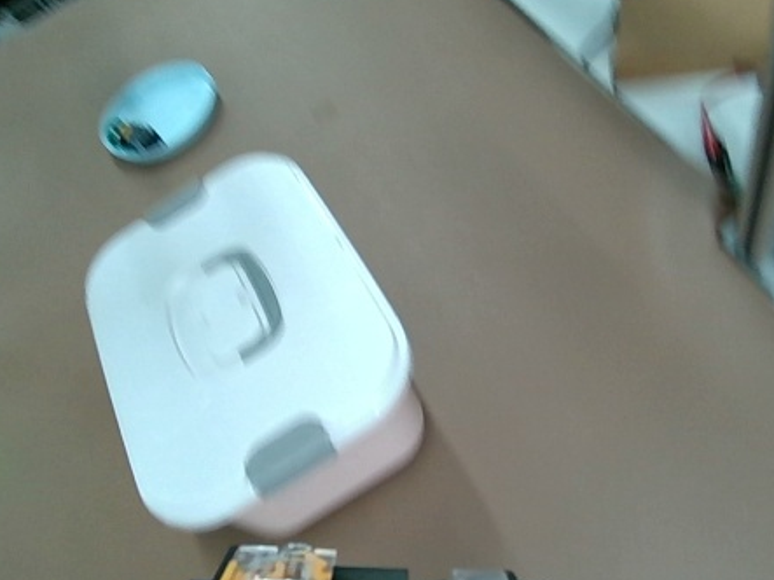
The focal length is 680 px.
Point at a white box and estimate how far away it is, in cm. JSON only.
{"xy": [252, 346], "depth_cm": 54.1}
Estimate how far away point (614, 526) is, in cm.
55.4
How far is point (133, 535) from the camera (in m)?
0.680
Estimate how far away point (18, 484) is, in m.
0.754
